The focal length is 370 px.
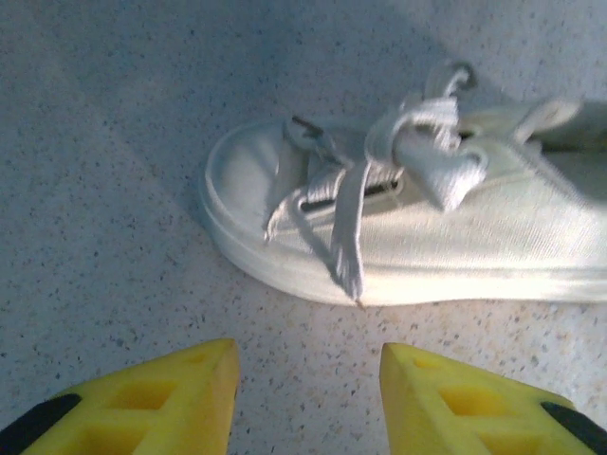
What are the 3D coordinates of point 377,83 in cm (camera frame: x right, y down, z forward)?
(5.3, -10.4, 26.6)

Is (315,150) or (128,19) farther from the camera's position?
(128,19)

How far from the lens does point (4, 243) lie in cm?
25.3

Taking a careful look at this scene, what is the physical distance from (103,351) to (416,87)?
0.264m

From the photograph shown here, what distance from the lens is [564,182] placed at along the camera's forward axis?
13.1 cm

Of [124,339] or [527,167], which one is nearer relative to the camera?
[527,167]

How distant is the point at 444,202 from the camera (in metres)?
0.118

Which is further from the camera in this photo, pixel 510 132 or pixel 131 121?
pixel 131 121

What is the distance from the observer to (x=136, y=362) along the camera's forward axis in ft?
0.680

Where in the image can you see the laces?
(417,153)

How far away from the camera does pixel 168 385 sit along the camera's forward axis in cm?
7.0

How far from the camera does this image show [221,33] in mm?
310

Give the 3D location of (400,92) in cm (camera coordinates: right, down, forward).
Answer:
(6.9, -9.5, 26.0)

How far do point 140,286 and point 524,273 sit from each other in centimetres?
20.8

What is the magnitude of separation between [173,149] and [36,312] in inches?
5.39

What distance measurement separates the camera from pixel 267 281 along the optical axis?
20.2cm

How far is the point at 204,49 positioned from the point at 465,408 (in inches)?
12.51

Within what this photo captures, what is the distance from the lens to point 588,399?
17.2 centimetres
